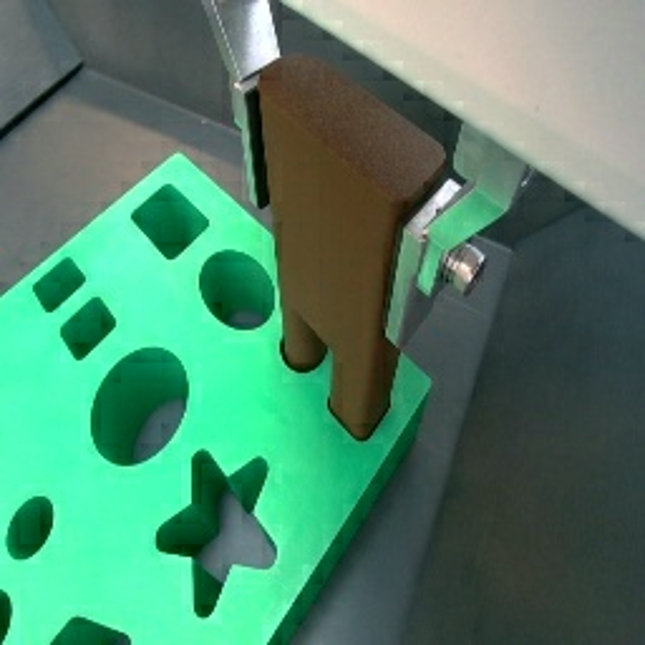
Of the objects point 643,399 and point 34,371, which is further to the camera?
point 34,371

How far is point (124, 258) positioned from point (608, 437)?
0.923 ft

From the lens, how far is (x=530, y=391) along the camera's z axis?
0.221 metres

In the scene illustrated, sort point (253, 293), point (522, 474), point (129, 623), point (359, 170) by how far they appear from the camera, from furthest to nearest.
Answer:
point (253, 293) → point (522, 474) → point (129, 623) → point (359, 170)

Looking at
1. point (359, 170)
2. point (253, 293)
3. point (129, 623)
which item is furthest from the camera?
point (253, 293)

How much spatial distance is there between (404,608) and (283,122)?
193mm

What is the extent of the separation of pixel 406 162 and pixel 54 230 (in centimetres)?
35.2

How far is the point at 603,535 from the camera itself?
15.7 centimetres

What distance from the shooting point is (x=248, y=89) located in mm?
132

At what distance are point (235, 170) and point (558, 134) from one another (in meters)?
0.335

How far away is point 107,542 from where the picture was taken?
185 millimetres

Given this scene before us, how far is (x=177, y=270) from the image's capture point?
0.831 ft

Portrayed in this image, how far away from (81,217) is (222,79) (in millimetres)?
160

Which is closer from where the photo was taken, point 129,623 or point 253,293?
point 129,623

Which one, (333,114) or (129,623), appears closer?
(333,114)

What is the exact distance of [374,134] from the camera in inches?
4.57

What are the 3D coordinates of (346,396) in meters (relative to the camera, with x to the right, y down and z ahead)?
(0.015, 0.026, 0.185)

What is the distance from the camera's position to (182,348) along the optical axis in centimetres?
22.8

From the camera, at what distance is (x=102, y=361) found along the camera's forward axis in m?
0.228

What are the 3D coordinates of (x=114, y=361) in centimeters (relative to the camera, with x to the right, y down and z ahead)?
(-11.7, 1.7, 22.7)

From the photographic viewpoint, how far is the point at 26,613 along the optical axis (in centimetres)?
17.4

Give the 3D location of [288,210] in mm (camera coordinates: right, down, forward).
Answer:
(-10, -31, 146)

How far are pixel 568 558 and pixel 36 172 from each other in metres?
0.476
